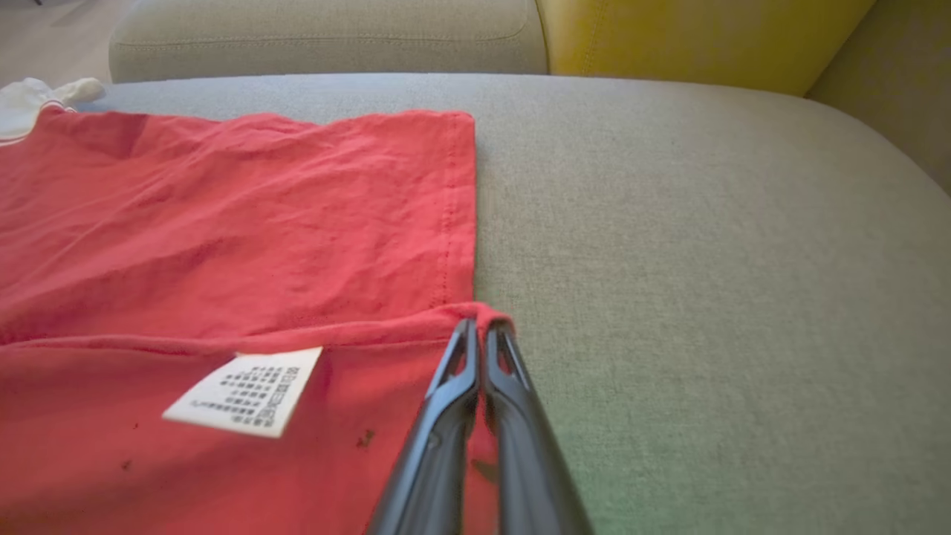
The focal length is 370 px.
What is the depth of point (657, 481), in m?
0.134
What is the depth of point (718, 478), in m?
0.134
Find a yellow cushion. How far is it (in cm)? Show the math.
Pixel: (747, 43)
Edges: (547, 47), (838, 47)
Apparent size = 838 − 547 = 291 px
Real size ≈ 31.7 cm
Depth = focal length × real size ÷ apparent size = 370 × 31.7 ÷ 291 = 40.3 cm
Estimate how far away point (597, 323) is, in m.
0.165
